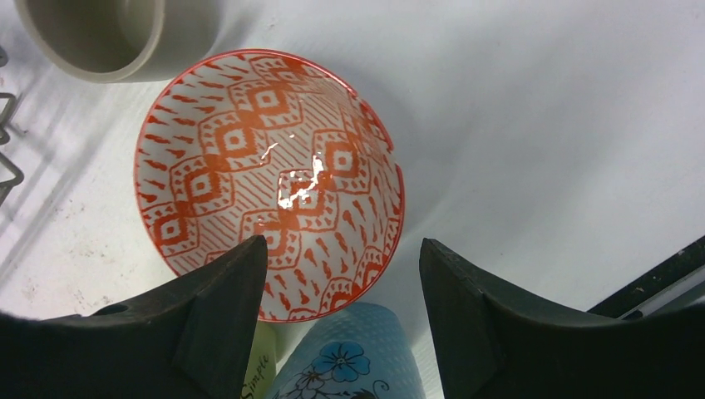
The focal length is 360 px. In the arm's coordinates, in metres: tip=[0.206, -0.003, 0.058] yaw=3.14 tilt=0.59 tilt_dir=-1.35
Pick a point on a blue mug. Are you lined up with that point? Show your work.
Blue mug: pixel (351, 362)
Where the gripper would land: (354, 213)
Offset right in the image ≈ 0.005 m
Offset up in the image ≈ -0.049 m
Image right, in the arm's axes = (cos(yaw), sin(yaw)) = (cos(3.14), sin(3.14)) = (-1.000, 0.002)
Image up, in the arm's axes = (-sin(yaw), cos(yaw)) = (-0.002, -1.000)
Move = offset right × image right + offset up × image up = 0.005 × (-1.000, 0.002) + (-0.049) × (-0.002, -1.000) = (-0.005, 0.049) m
Goal = tip + move = (0.206, -0.003) + (-0.005, 0.049) = (0.201, 0.046) m
Distance to move = √((-0.005)² + 0.049²) = 0.049 m
Lined up (within 0.02 m)? 0.049 ≥ 0.02, so no
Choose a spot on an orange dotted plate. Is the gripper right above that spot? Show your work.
Orange dotted plate: pixel (265, 160)
Where the gripper would land: (354, 213)
Offset right in the image ≈ -0.050 m
Offset up in the image ≈ 0.025 m
Image right, in the arm's axes = (cos(yaw), sin(yaw)) = (cos(3.14), sin(3.14)) = (-1.000, 0.002)
Image up, in the arm's axes = (-sin(yaw), cos(yaw)) = (-0.002, -1.000)
Move = offset right × image right + offset up × image up = -0.050 × (-1.000, 0.002) + 0.025 × (-0.002, -1.000) = (0.050, -0.025) m
Goal = tip + move = (0.206, -0.003) + (0.050, -0.025) = (0.256, -0.028) m
Distance to move = √(0.050² + (-0.025)²) = 0.056 m
Lined up (within 0.02 m)? 0.056 ≥ 0.02, so no
